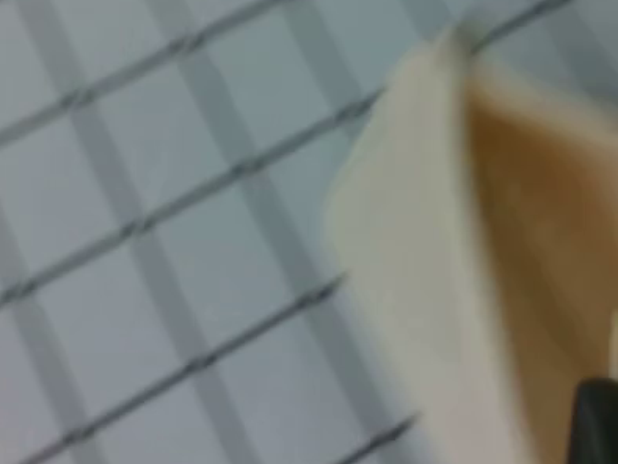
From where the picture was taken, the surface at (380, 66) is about 343mm away.
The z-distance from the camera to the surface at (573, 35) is 349mm.
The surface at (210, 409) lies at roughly 302mm from the camera.
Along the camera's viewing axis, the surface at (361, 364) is 308mm out.
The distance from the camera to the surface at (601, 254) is 328mm.
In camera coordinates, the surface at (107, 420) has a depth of 301mm.
